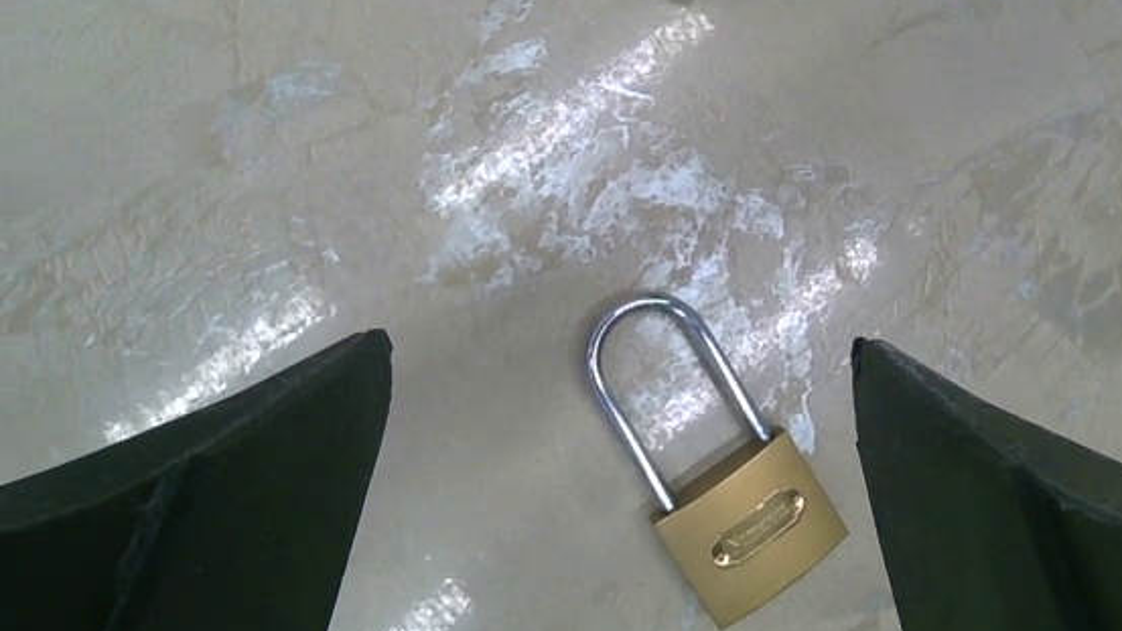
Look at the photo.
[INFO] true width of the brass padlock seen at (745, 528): 1.8 inches.
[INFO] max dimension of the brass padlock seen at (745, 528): 4.4 inches.
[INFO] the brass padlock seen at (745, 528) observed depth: 10.6 inches.
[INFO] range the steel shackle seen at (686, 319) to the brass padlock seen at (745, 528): 2.9 inches.
